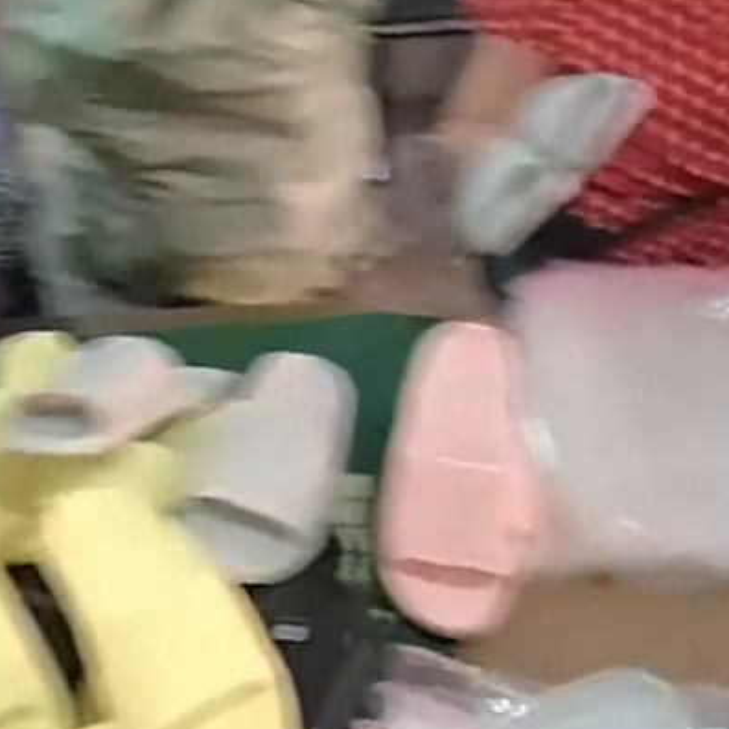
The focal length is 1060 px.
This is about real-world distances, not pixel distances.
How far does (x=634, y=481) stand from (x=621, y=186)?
1.210ft

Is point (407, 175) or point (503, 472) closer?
point (503, 472)

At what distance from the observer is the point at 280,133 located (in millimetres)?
1849

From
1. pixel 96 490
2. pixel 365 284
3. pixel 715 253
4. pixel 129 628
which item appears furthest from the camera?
pixel 365 284

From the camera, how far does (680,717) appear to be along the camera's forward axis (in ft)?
2.252

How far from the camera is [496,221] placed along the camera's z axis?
3.145 feet

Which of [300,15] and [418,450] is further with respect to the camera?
[300,15]

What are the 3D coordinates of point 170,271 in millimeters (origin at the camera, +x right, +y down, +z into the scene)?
(-359, -172, 1983)

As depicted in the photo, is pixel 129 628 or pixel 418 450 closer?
pixel 129 628

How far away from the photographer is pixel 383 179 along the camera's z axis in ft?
7.517

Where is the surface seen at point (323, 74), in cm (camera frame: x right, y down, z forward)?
(-7.3, -51.5, 188.4)

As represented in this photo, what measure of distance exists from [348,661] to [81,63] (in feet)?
4.575

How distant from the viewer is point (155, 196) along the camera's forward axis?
193.1 cm

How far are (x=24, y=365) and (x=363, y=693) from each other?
19.67 inches

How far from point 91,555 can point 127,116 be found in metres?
1.275

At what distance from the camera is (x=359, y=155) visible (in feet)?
6.907

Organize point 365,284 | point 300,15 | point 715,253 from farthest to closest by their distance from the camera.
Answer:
1. point 365,284
2. point 300,15
3. point 715,253

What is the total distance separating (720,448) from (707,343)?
9.9 cm

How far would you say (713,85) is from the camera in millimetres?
1110

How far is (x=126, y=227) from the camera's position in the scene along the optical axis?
1959 mm

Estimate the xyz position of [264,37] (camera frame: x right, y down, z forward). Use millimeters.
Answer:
(-167, -547, 1780)

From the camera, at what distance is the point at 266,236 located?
192.0 cm

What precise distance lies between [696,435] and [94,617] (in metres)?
0.556
